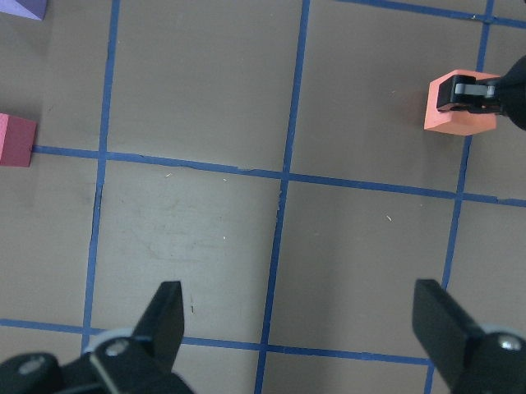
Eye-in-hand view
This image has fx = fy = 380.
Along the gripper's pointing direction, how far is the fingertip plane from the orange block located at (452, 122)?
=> 12.4 inches.
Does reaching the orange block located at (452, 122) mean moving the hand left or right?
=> Right.
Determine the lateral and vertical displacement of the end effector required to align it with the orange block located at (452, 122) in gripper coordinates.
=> Right by 7.7 inches, up by 2.4 inches.
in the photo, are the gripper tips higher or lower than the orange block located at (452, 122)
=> Lower.
